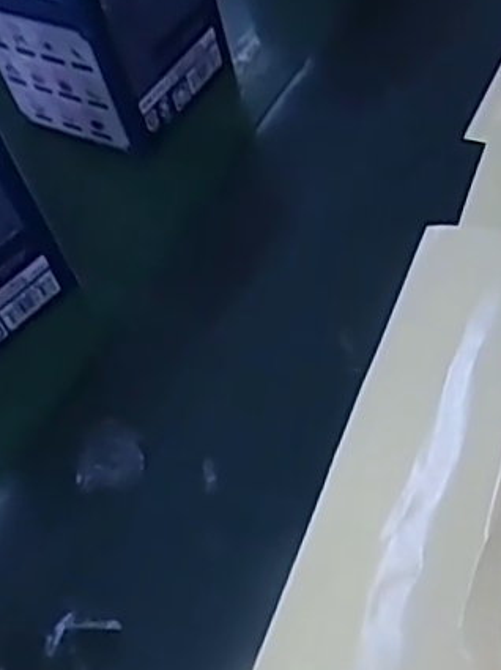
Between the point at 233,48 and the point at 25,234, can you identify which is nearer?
the point at 25,234

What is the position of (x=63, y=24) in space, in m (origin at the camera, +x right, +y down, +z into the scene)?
(-0.079, -0.131, 0.396)

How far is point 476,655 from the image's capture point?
262 mm

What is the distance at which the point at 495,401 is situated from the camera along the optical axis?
29.9cm

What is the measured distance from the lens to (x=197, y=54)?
17.71 inches

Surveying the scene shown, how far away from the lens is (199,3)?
0.440 metres

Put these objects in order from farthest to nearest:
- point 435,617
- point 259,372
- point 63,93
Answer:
point 63,93, point 259,372, point 435,617

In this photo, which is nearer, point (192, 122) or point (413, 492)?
point (413, 492)

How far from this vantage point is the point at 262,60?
1.578 feet

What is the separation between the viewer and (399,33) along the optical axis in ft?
1.873

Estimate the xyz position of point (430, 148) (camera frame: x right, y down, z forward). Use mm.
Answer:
(82, -84, 403)

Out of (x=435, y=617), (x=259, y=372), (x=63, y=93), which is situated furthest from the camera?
(x=63, y=93)

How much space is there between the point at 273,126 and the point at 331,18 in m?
0.163

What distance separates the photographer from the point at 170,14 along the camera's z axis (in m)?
0.426

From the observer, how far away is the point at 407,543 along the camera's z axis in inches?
11.10

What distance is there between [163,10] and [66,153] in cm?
8.7

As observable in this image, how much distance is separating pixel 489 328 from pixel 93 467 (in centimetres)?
15.2

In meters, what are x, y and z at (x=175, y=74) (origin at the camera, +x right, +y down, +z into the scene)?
(-0.035, -0.125, 0.444)

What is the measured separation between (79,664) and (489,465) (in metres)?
0.147

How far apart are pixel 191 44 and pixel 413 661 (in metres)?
0.309

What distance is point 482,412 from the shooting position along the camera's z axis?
29.8 centimetres

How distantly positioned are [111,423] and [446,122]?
206 mm

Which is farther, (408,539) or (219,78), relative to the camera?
(219,78)
